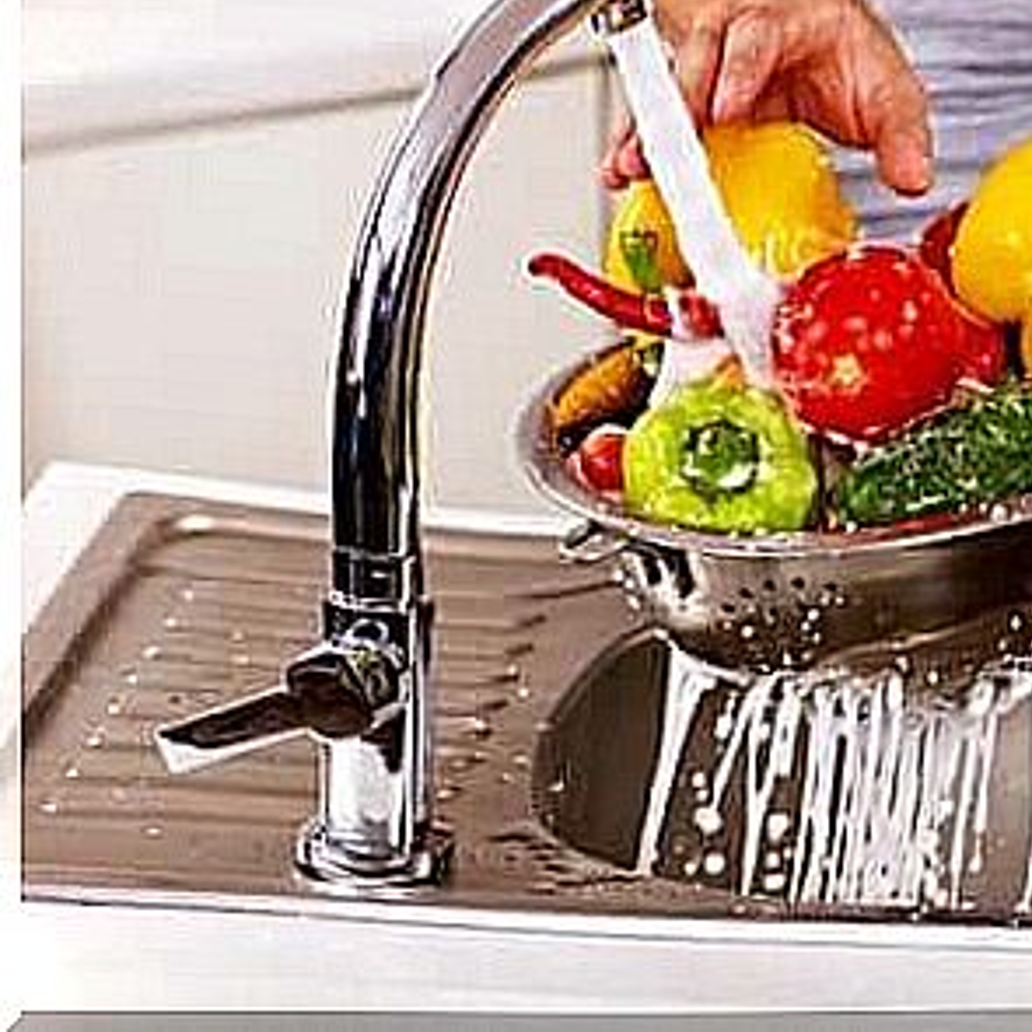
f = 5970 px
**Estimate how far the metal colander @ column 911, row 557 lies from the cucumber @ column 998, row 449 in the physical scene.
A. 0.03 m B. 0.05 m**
B. 0.05 m

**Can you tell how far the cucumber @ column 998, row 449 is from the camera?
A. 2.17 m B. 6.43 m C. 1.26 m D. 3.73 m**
A. 2.17 m

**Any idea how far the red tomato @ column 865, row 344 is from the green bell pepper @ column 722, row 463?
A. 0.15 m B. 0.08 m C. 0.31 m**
B. 0.08 m

